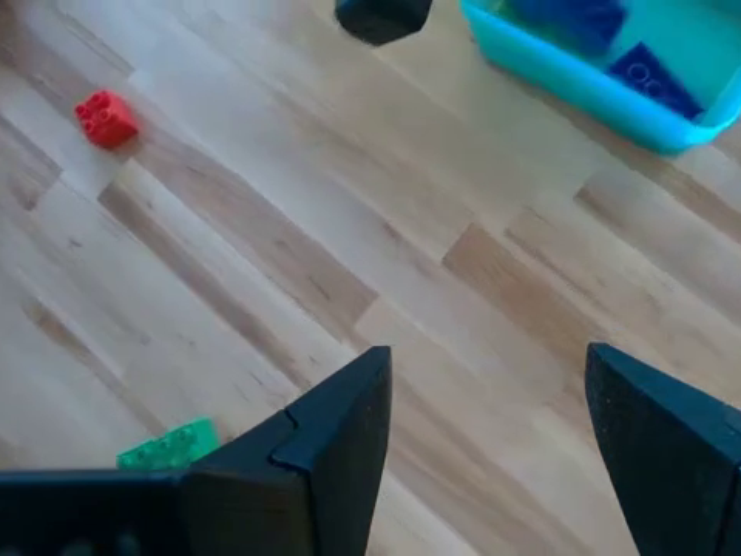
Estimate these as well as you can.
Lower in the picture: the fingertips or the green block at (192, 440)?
In the picture, the green block at (192, 440) appears lower than the fingertips.
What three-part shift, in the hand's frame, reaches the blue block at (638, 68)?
11.5cm right, 7.1cm up and 26.2cm forward in the gripper frame.
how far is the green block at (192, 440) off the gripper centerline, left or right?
18.8cm left or so.
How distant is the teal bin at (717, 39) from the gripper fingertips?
My estimate: 35.2cm.
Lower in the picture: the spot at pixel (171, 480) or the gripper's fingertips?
The spot at pixel (171, 480) is lower in the picture.
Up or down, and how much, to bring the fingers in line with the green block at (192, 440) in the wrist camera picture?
Offset is 17.0cm down.
